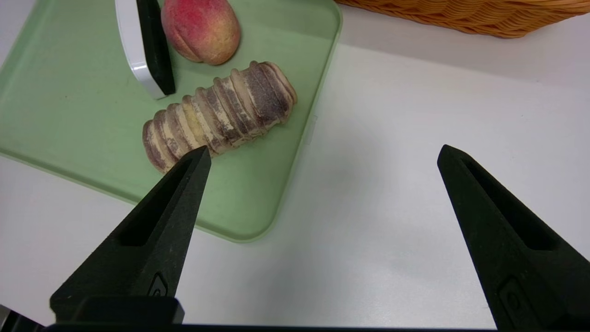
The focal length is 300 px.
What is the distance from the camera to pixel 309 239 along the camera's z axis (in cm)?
27.7

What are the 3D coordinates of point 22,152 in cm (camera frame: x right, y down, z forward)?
(-31.6, -1.8, 34.0)

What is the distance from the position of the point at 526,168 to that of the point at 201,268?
12.25 inches

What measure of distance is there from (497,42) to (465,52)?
3.2 centimetres

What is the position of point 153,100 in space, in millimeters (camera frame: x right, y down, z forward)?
(-159, -75, 329)

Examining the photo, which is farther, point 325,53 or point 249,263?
point 325,53

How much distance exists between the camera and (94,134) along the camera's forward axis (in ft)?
1.086

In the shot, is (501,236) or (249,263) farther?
(249,263)

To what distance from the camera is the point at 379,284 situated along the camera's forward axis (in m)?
0.260

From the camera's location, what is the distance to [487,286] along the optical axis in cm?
8.0

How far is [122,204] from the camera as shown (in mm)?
311

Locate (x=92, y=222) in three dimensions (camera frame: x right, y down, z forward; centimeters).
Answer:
(-21.5, 5.8, 31.1)

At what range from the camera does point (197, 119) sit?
27.1 centimetres

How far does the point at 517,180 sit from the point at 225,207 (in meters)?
0.268

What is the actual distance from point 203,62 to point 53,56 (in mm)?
197

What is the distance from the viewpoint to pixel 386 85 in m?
0.298

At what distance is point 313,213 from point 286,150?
0.219 feet

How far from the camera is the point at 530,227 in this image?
0.244 ft

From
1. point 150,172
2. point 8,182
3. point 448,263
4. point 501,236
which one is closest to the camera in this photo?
point 501,236

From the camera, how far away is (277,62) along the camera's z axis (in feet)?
1.041

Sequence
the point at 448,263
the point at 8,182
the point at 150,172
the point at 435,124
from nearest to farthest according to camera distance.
the point at 448,263
the point at 435,124
the point at 150,172
the point at 8,182

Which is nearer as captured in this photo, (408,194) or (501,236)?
(501,236)

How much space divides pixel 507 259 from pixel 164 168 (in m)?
0.276
